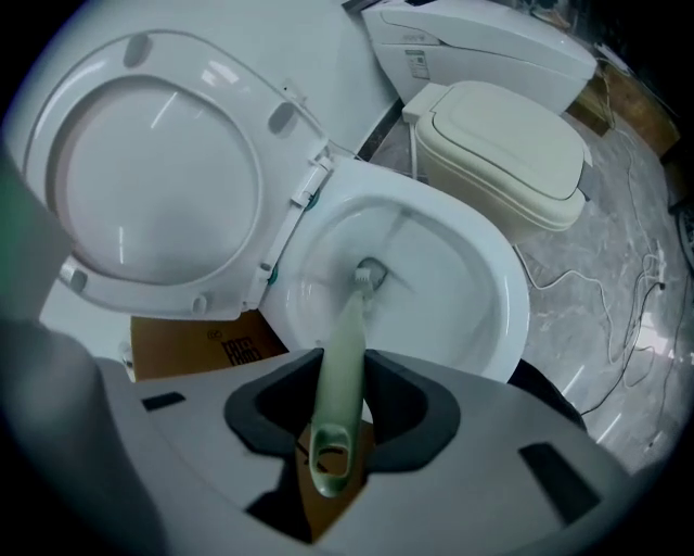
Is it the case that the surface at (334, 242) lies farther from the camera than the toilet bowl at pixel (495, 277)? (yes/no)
yes
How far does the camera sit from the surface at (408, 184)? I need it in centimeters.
20.5 centimeters
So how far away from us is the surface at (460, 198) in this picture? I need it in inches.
9.3 inches
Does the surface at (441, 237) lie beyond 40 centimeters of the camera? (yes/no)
no
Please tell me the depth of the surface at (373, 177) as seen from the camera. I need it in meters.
0.231 meters
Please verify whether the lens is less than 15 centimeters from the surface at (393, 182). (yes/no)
no
